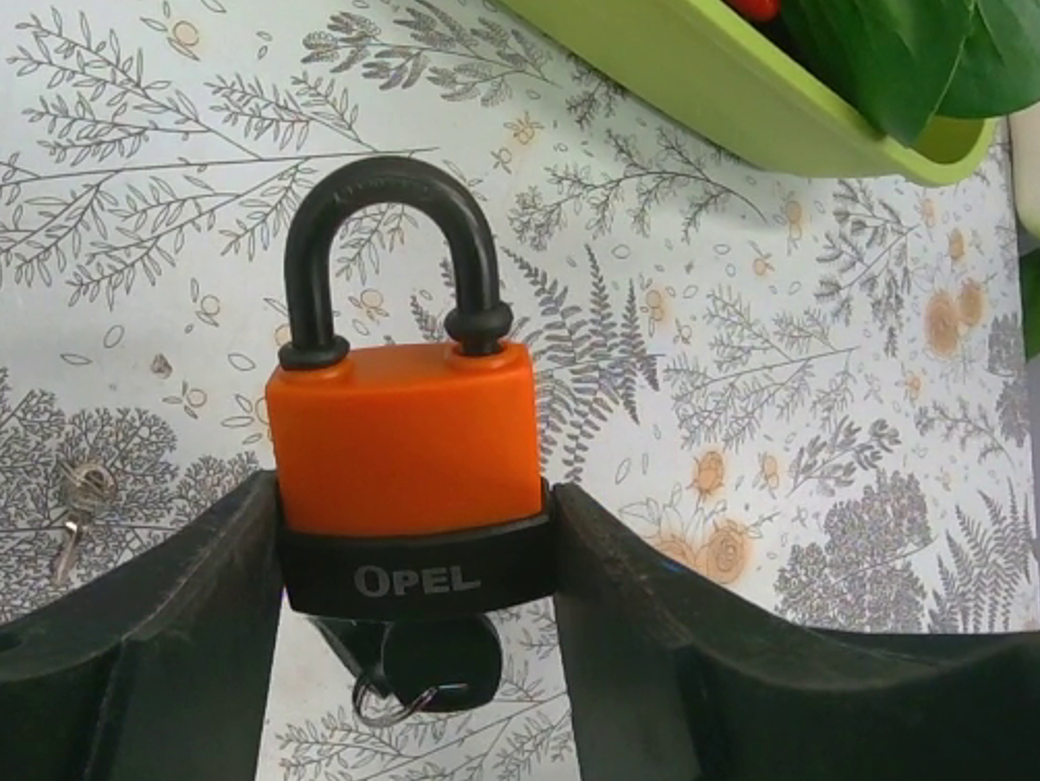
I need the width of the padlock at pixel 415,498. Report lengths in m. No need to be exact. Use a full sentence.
For the padlock at pixel 415,498, the width is 0.04 m.
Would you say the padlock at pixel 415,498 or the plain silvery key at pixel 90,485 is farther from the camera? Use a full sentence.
Of the padlock at pixel 415,498 and the plain silvery key at pixel 90,485, the more distant from the viewpoint is the plain silvery key.
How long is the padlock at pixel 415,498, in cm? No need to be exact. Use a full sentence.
In real life, the padlock at pixel 415,498 is about 7 cm long.
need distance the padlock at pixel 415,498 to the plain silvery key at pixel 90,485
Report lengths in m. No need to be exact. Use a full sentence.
The plain silvery key at pixel 90,485 lies at a distance from the padlock at pixel 415,498 of about 0.14 m.
